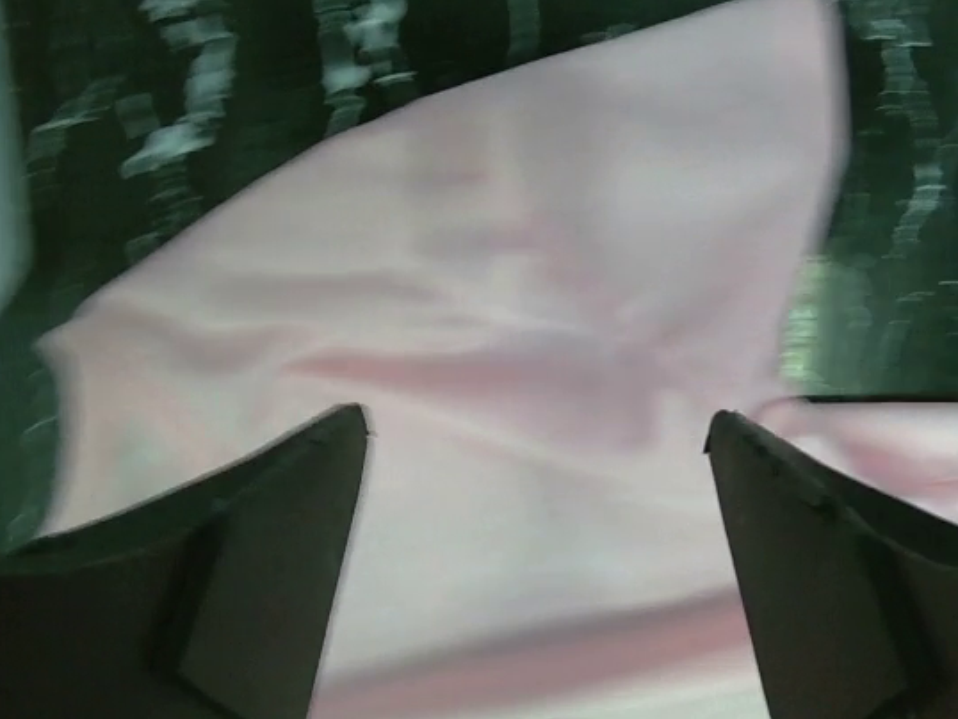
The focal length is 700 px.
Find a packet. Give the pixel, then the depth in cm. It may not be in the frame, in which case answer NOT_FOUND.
NOT_FOUND
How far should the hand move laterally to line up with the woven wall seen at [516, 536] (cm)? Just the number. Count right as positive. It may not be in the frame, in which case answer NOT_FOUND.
NOT_FOUND
Find the pink cloth. Give the pixel, then the depth in cm. It may not be in the frame, in which case answer NOT_FOUND.
[511, 255], 23.5 centimetres
